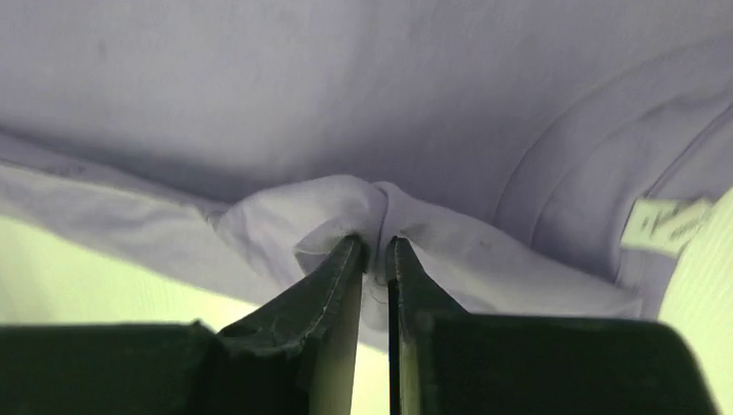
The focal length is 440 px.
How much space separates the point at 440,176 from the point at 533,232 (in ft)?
0.179

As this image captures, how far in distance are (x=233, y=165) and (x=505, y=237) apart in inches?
6.36

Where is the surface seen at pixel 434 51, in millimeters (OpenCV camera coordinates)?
(30, -69, 192)

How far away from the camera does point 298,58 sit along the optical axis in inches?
8.52

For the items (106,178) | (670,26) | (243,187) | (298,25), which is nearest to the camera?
(670,26)

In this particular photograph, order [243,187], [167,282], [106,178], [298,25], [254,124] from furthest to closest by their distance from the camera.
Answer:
[167,282] > [106,178] > [243,187] > [254,124] > [298,25]

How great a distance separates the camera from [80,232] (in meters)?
0.342

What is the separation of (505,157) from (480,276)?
5.7 centimetres

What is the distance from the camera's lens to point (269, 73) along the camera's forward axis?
0.741 ft

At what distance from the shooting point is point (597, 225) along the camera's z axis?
204mm

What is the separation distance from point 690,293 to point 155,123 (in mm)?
306

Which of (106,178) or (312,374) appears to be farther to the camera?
(106,178)

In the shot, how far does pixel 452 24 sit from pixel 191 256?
0.774 feet

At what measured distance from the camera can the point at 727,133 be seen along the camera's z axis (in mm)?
167

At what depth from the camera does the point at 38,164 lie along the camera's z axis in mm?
325

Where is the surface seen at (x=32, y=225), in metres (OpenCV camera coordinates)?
(-0.272, 0.015, 0.368)

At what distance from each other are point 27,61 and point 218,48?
147 mm

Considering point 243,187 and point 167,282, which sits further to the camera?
point 167,282

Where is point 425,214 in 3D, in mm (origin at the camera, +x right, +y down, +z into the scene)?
(24, 3, 179)

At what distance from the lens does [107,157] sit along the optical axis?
0.982 ft

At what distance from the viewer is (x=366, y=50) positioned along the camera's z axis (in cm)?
20.3

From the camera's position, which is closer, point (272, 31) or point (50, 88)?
point (272, 31)

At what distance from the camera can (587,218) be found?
20.4cm
